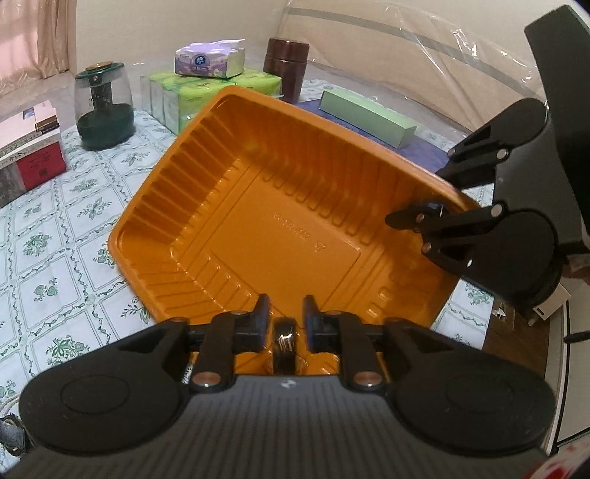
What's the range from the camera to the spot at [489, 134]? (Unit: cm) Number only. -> 13.2
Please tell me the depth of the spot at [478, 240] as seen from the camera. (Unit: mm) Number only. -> 111
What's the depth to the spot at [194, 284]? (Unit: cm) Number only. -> 25.2
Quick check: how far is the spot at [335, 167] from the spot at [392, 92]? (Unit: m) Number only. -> 1.168
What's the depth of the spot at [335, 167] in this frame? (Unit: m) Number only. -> 0.217
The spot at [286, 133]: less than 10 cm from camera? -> No
